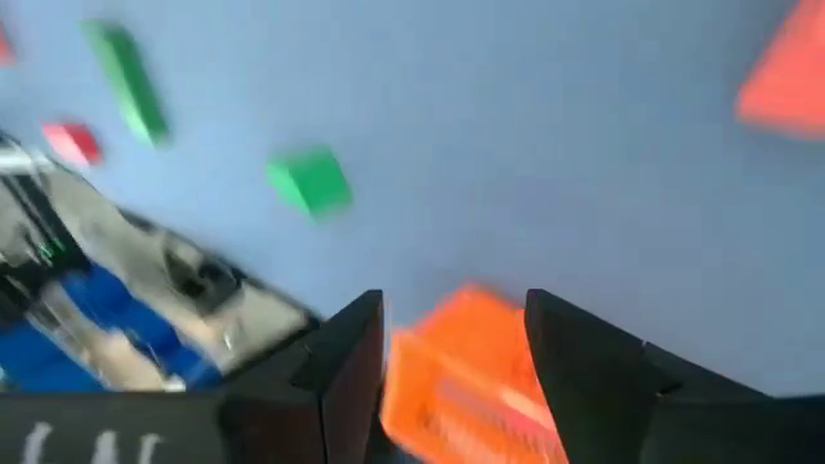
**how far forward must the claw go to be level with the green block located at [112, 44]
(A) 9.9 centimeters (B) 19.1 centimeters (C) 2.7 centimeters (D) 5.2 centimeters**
(B)

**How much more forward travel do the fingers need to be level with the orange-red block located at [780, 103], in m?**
0.021 meters

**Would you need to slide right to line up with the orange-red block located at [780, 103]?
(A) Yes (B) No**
(A)

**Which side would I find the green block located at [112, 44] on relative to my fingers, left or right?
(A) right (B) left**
(B)

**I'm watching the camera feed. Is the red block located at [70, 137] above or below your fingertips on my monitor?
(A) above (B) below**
(A)

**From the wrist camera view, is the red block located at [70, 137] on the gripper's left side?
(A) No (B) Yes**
(B)

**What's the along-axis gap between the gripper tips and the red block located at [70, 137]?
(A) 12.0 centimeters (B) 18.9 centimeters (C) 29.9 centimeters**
(C)

